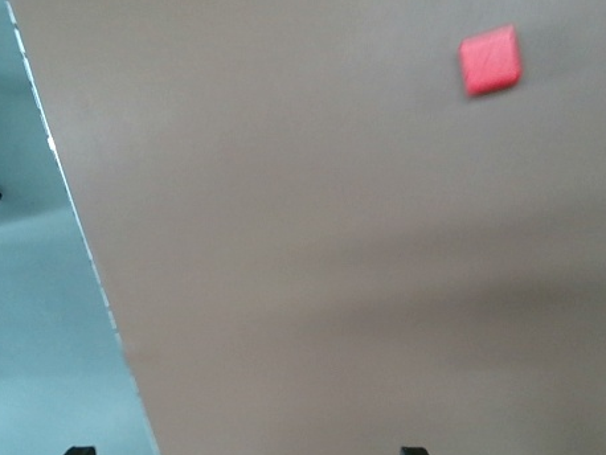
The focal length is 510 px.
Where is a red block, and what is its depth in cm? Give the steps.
Position in the image: (491, 64)
Edge pixels: (484, 34), (497, 89)
Apparent size = sqrt((497 - 484)^2 + (89 - 34)^2) = 57 px
Physical size: about 5.3 cm
Depth = focal length * physical size / apparent size = 510 * 5.3 / 57 = 47.4 cm
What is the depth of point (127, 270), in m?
0.784
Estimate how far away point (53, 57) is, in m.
0.713
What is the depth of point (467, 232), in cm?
59.0
